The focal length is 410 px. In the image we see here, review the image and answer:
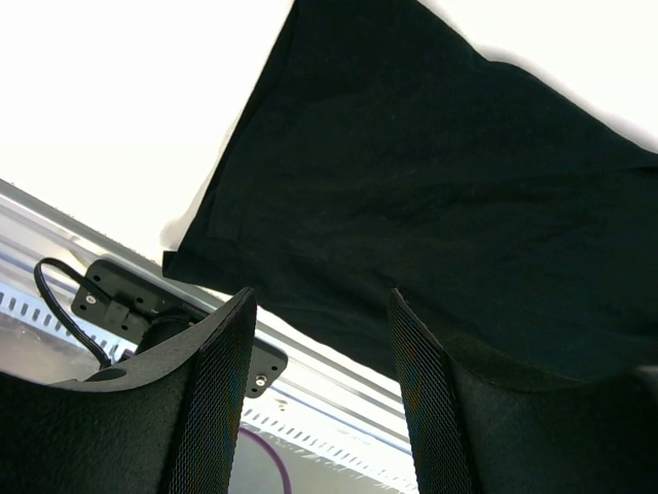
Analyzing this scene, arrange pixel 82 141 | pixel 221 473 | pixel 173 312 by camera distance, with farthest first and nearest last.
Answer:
pixel 173 312 → pixel 82 141 → pixel 221 473

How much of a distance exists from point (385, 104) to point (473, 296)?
0.596ft

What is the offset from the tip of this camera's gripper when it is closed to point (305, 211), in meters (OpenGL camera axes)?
(-0.015, 0.047, -0.159)

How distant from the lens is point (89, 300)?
36.7cm

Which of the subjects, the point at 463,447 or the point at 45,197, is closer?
the point at 463,447

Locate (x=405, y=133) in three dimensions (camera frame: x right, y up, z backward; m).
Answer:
(0.051, 0.078, -0.273)

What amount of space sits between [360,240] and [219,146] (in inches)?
5.00

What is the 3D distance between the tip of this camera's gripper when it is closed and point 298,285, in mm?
193

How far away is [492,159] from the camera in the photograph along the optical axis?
278mm

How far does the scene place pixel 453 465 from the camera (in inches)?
3.15

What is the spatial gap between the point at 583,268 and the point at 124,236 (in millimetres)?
378

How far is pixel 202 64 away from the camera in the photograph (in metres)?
0.264

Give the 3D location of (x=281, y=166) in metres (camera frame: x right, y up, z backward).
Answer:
(-0.035, 0.059, -0.288)

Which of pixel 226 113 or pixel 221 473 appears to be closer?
pixel 221 473

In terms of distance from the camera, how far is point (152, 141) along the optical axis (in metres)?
0.292

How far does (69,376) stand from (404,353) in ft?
1.431

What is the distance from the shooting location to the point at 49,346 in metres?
0.404

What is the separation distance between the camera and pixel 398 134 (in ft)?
0.898

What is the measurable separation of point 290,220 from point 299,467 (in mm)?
341

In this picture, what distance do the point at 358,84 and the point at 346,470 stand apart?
0.444 m

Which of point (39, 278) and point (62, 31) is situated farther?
point (39, 278)

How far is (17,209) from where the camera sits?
326mm

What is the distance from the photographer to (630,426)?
3.8cm

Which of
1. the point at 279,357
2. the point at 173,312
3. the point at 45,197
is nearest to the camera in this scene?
the point at 45,197

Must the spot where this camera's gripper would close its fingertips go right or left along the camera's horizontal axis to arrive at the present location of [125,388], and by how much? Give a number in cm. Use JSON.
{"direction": "left", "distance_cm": 2.7}

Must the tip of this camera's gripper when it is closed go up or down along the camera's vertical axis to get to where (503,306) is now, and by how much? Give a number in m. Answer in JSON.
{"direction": "down", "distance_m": 0.031}

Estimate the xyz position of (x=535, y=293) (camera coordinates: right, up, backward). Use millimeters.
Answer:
(175, -38, -342)
